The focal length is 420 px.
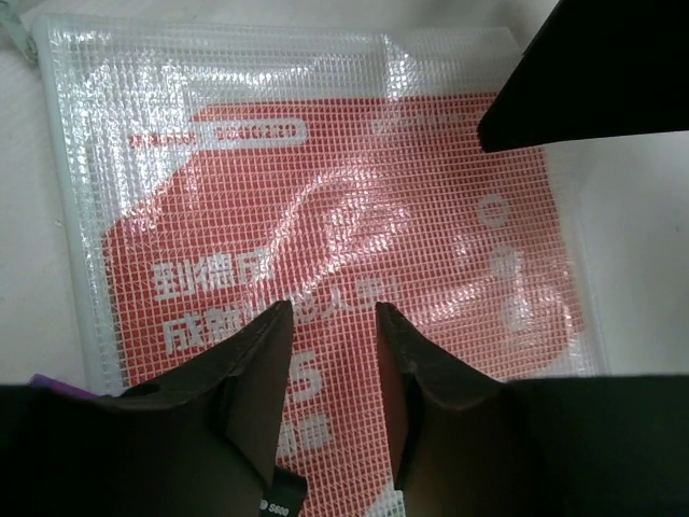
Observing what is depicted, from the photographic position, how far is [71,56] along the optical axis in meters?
0.154

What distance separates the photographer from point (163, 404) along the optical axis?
0.057 metres

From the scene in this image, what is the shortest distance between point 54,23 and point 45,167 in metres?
0.054

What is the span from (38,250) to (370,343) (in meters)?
0.129

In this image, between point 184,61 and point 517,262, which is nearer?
point 184,61

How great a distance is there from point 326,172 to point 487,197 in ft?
0.264

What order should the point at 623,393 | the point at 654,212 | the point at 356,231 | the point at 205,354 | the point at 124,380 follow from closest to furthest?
the point at 623,393, the point at 205,354, the point at 124,380, the point at 356,231, the point at 654,212

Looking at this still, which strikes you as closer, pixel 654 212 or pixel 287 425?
pixel 287 425

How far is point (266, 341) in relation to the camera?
0.345ft

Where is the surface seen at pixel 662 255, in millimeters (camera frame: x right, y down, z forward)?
(181, -5, 239)

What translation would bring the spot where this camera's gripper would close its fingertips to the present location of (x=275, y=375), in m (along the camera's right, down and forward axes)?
(-0.014, 0.014, -0.033)

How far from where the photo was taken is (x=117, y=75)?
0.159m

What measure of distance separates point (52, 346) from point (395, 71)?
0.179 metres

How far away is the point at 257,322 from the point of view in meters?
0.119

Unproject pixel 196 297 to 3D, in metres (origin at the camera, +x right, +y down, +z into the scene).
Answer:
(-0.058, 0.013, 0.160)

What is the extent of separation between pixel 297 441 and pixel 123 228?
0.345 ft

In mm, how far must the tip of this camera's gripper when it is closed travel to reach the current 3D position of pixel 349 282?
32

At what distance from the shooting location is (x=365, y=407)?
0.177 meters

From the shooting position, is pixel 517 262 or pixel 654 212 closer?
pixel 517 262

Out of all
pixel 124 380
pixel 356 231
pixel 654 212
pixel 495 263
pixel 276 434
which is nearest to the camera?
pixel 276 434

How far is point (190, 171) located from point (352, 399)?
11.2 centimetres

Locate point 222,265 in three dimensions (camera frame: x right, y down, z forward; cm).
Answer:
(-4.9, 0.0, 16.4)

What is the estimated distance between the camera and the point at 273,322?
0.388ft

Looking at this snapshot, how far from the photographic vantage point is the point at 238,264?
6.54 inches

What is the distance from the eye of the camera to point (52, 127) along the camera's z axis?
0.150 meters

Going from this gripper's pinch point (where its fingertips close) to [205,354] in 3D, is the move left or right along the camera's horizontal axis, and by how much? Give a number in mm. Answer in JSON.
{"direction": "left", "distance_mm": 26}

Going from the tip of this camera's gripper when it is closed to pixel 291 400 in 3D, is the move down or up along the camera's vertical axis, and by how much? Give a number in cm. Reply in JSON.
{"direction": "down", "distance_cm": 3.8}
